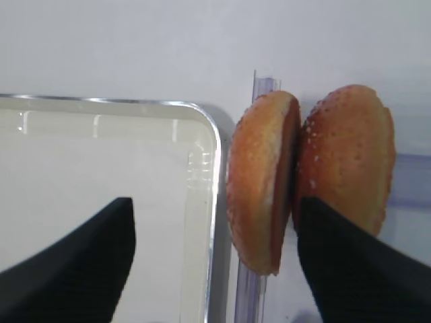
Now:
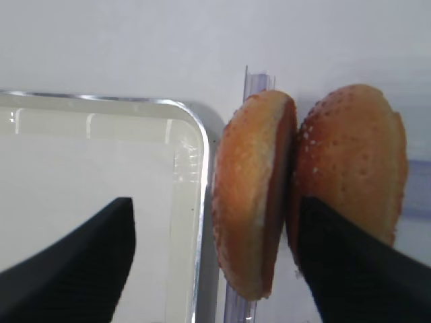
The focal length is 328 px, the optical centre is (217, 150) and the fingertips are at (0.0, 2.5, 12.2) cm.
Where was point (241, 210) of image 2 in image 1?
[253, 191]
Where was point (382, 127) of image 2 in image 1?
[374, 120]
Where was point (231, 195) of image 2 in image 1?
[243, 179]
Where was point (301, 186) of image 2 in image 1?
[304, 173]
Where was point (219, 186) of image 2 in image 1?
[233, 172]
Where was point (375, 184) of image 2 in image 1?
[367, 167]
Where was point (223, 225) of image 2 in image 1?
[236, 205]
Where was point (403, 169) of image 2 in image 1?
[391, 154]
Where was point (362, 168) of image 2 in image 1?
[356, 154]
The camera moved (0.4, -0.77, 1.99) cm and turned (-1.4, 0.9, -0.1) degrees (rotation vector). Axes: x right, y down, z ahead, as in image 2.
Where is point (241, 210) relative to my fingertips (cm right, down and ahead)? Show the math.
In image 1: (253, 191)
Lens distortion: small
Without the rotation = (253, 191) rotated by (1.4, -0.9, 0.1) degrees = (248, 183)
Parallax in y = 183 - 210 = -27 px
Pixels from centre = 183 - 150 = 33 px
Depth = (focal length · move down - pixels from centre · move ahead) / parallax = (328 · (-0.77) - 33 · 1.99) / (-27) = (-252.56 - 65.67) / (-27) = -318.23 / (-27) = 11.8 cm
Right of the camera = (x - centre x) · depth / focal length = (241 - 217) · 11.8 / 328 = 0.9 cm
Down from the camera = (y - centre y) · depth / focal length = (210 - 150) · 11.8 / 328 = 2.2 cm
From the fingertips = (right, down, depth) - fingertips = (0.9, 2.2, 11.8) - (0.0, 2.5, 12.2) = (0.9, -0.3, -0.4) cm
If I closed now, would that point be between the fingertips? yes
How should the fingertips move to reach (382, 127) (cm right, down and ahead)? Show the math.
In image 1: (374, 120)
Lens distortion: small
Without the rotation = (374, 120) rotated by (1.4, -0.9, 0.1) degrees = (368, 112)
Parallax in y = 112 - 127 = -15 px
Pixels from centre = 112 - 150 = -38 px
Depth = (focal length · move down - pixels from centre · move ahead) / parallax = (328 · (-0.77) - (-38) · 1.99) / (-15) = (-252.56 - (-75.62)) / (-15) = -176.94 / (-15) = 11.8 cm
Right of the camera = (x - centre x) · depth / focal length = (382 - 217) · 11.8 / 328 = 5.9 cm
Down from the camera = (y - centre y) · depth / focal length = (127 - 150) · 11.8 / 328 = -0.8 cm
From the fingertips = (right, down, depth) - fingertips = (5.9, -0.8, 11.8) - (0.0, 2.5, 12.2) = (5.9, -3.3, -0.4) cm
If I closed now, would that point be between the fingertips? no
